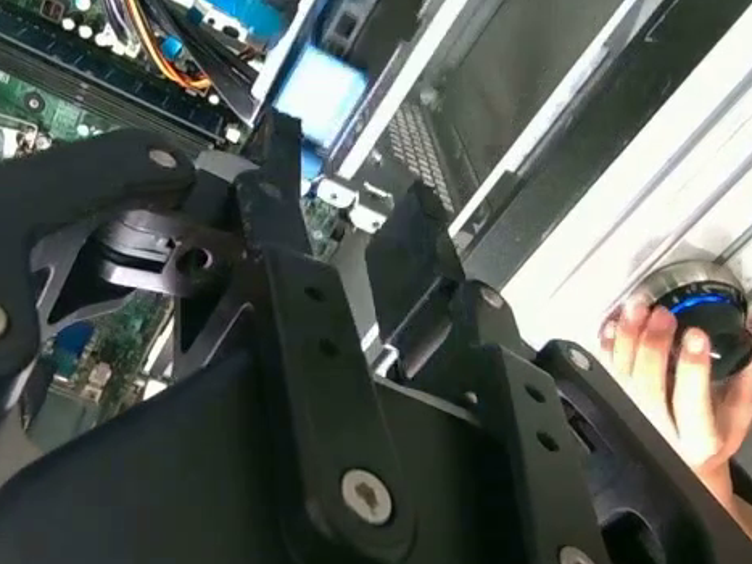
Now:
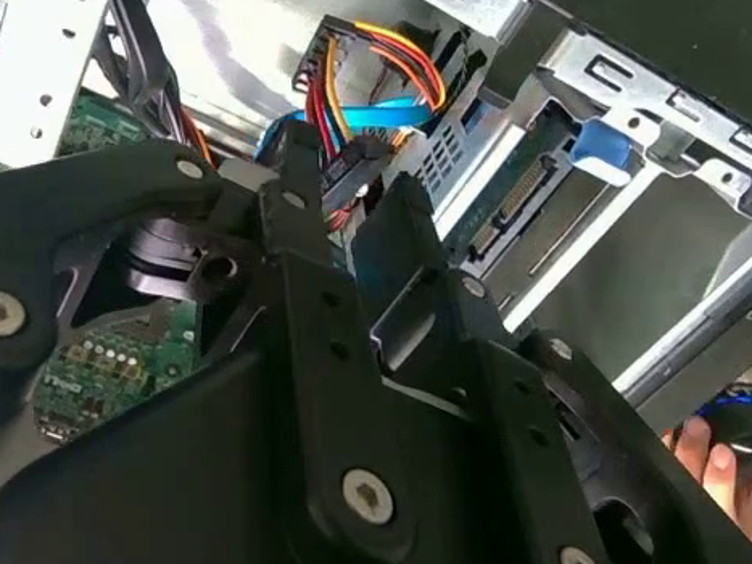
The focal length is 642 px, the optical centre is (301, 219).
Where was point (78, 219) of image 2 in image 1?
on the gripper
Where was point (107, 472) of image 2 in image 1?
on the gripper
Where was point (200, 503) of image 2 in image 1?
on the gripper
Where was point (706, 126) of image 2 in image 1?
out of view
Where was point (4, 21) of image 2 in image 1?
out of view
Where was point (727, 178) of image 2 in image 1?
out of view
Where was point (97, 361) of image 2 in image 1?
hidden
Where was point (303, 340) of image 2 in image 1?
on the gripper
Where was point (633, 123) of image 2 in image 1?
out of view
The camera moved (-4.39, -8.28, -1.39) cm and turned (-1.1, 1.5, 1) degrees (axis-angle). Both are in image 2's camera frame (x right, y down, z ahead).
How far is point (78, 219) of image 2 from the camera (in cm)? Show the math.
In image 1: it moves with the camera, so can't triangulate
Depth ≈ 8.6 cm
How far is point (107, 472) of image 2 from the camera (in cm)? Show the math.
In image 1: it moves with the camera, so can't triangulate
Depth ≈ 6.0 cm
